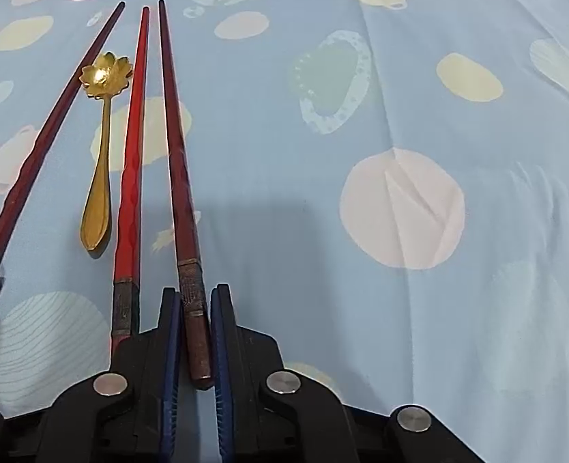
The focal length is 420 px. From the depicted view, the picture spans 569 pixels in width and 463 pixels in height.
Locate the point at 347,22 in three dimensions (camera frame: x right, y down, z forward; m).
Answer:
(0.039, -0.112, 0.211)

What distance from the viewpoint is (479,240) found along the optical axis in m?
0.136

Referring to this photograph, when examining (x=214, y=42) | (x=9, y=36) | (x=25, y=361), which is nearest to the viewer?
(x=25, y=361)

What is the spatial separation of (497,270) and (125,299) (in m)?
0.122

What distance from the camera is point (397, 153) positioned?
15.8 centimetres

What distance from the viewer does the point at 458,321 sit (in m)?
0.121

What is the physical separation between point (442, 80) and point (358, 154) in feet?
0.215

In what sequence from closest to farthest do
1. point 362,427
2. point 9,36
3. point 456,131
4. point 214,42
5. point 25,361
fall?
point 362,427 < point 25,361 < point 456,131 < point 214,42 < point 9,36

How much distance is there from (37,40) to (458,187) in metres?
0.276

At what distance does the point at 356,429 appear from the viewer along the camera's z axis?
0.242 ft

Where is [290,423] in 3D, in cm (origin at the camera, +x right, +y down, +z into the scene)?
(0.2, 3.5, 7.3)

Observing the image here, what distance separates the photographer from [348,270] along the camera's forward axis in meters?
0.133

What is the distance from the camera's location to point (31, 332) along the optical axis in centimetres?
12.3

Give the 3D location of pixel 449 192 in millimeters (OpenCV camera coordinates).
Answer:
(61, -13, 147)

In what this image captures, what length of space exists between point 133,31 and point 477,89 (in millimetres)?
198

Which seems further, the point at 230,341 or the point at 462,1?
the point at 462,1

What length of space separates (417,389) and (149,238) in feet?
0.331

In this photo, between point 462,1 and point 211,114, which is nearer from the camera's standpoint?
point 211,114

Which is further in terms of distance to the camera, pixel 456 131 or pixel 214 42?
pixel 214 42

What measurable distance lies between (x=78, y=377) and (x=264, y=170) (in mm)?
98

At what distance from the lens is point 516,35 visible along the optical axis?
0.659 ft

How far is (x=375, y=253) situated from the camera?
0.136 metres

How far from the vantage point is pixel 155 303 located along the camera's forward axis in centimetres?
12.9
